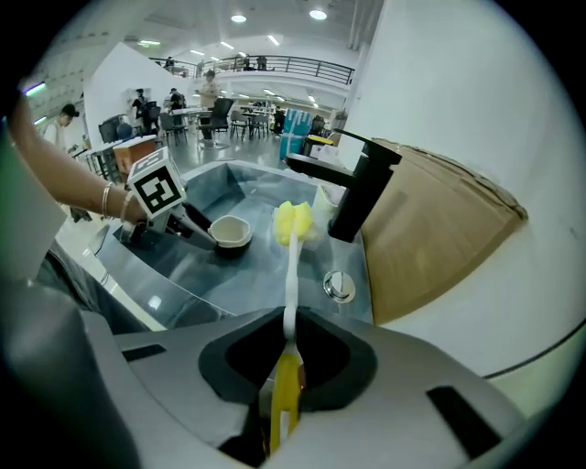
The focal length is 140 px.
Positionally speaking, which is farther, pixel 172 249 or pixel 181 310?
pixel 172 249

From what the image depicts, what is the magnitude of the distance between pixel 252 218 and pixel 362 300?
0.383m

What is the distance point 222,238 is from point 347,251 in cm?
27.1

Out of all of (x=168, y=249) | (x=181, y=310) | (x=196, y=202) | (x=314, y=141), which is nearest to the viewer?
(x=181, y=310)

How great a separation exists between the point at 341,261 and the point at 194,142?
428.1cm

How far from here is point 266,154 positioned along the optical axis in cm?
266.9

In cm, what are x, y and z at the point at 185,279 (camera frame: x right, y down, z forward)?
(-23.3, 8.9, 25.3)

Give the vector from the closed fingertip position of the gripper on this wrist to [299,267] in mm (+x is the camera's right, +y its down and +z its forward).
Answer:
(18, -12, 88)

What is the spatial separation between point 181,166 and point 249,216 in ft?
8.182

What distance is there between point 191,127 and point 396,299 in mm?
4587

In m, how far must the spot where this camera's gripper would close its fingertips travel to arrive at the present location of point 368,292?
0.152

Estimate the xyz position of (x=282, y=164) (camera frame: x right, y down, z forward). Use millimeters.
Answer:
(-177, -1384, 2376)

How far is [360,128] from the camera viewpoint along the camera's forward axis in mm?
761

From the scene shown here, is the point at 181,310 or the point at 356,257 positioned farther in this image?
the point at 356,257

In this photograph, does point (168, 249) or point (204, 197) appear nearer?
point (168, 249)

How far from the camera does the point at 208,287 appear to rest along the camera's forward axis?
0.261 metres

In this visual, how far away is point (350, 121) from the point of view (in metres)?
1.330

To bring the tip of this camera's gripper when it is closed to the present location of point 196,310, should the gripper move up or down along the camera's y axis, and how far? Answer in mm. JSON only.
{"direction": "down", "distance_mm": 26}

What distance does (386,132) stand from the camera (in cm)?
35.4

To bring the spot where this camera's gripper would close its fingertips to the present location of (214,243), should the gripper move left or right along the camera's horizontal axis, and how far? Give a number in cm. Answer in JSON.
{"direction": "left", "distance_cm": 15.0}

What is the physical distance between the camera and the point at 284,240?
0.542 ft

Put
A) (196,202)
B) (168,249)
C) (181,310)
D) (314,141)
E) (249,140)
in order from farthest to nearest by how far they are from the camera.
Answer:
1. (249,140)
2. (314,141)
3. (196,202)
4. (168,249)
5. (181,310)

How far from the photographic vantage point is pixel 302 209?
174 mm

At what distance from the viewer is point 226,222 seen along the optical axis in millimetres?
317

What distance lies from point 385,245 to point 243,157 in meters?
2.906

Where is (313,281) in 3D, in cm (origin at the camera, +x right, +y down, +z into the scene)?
(3.0, 5.9, 18.5)

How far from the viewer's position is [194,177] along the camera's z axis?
320 millimetres
